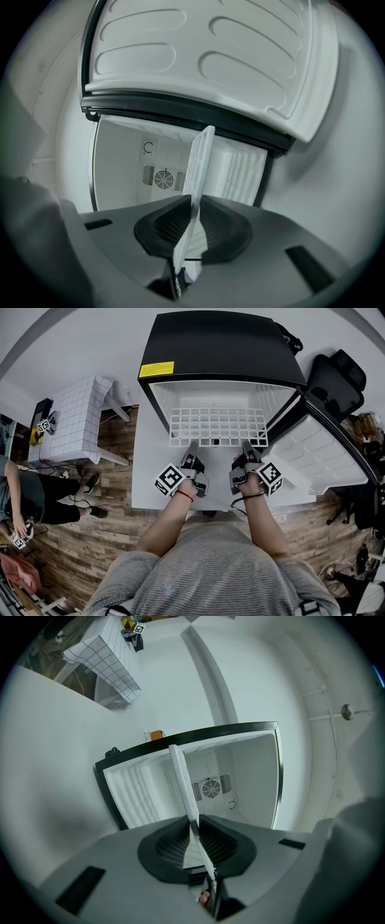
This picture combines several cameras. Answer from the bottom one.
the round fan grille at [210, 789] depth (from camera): 407 mm
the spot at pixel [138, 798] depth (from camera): 231 mm
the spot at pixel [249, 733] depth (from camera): 171 mm
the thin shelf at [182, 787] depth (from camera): 101 mm
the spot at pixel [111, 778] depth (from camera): 156 mm
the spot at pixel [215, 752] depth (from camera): 385 mm
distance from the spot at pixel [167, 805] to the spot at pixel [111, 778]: 291 mm
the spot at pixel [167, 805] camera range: 401 mm
